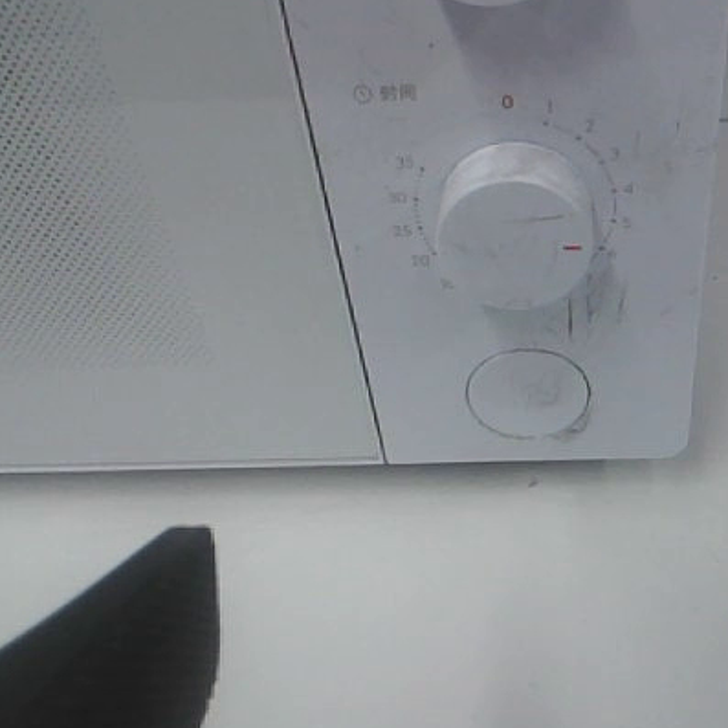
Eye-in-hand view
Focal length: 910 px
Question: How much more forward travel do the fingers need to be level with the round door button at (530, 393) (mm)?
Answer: 137 mm

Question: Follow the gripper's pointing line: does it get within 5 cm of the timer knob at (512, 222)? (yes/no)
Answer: Yes

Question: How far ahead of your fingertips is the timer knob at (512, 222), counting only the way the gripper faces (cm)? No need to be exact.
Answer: 10 cm

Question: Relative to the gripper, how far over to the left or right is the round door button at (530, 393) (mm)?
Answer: Right by 16 mm

